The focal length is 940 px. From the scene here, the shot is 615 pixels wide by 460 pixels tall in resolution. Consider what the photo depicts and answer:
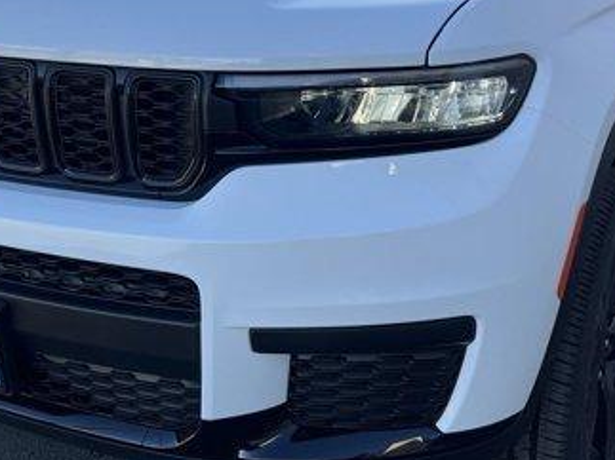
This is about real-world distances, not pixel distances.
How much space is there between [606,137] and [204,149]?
793 millimetres

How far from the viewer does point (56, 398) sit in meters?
1.84

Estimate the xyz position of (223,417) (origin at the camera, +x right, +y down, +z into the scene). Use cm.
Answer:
(-14, 31, 162)

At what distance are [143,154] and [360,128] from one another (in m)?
0.38

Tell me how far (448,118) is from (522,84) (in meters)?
0.16

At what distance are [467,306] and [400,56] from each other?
1.36 feet

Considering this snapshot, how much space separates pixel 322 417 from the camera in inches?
64.5

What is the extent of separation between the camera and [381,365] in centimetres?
158

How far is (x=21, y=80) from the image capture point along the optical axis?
66.6 inches

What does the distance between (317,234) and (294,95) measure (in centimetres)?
23

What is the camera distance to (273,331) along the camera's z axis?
1530 millimetres

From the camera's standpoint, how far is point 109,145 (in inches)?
63.9

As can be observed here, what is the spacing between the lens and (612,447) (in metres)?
2.28

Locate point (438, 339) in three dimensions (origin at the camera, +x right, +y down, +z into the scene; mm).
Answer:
(212, 175, 1539)

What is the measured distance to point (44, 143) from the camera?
1.69 m

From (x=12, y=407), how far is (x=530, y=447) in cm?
101

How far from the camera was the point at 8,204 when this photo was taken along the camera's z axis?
1.68 m

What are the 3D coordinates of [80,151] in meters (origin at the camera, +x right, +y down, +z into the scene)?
(-0.40, -0.14, 1.67)
